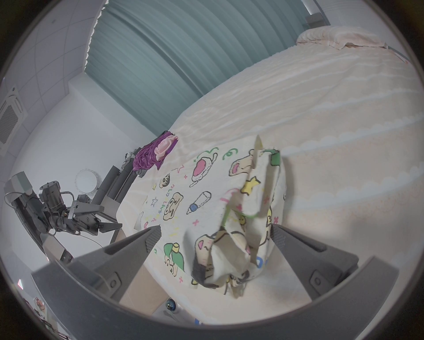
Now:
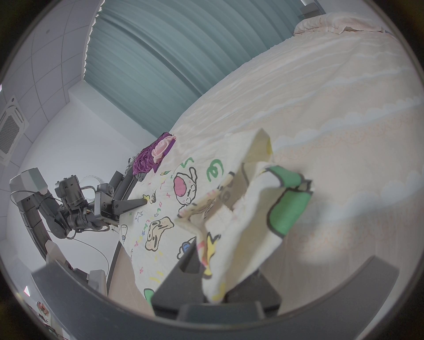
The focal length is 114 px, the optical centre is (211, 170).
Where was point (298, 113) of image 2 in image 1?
[286, 132]
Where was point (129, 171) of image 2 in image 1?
[126, 166]
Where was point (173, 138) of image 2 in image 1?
[176, 138]
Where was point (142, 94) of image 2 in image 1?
[142, 90]
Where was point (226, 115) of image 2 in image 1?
[228, 123]
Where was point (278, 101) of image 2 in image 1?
[272, 118]
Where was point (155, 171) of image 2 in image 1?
[158, 168]
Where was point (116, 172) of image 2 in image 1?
[113, 166]
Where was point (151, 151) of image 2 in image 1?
[154, 149]
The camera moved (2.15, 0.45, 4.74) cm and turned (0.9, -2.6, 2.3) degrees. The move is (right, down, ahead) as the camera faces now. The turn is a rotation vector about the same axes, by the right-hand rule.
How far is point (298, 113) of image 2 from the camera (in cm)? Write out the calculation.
In image 1: (286, 132)
Lens distortion: too large to triangulate
Estimated depth: about 11.1 cm
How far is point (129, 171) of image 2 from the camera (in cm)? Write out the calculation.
In image 1: (126, 166)
Lens distortion: too large to triangulate
Estimated depth: about 196.0 cm
